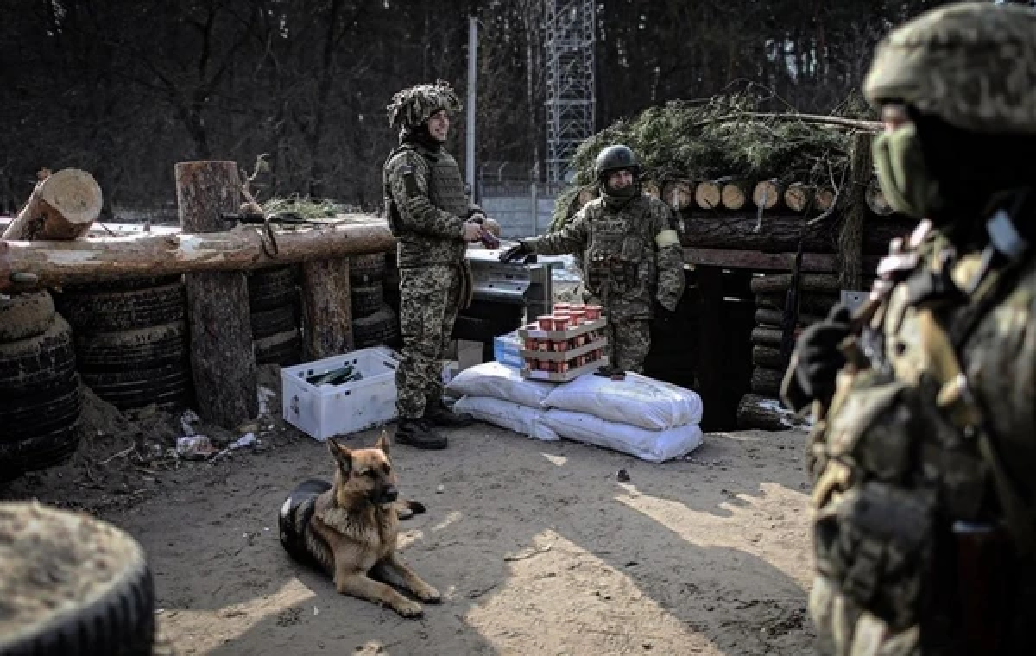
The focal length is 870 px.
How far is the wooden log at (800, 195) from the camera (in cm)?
815.6
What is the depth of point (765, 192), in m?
8.344
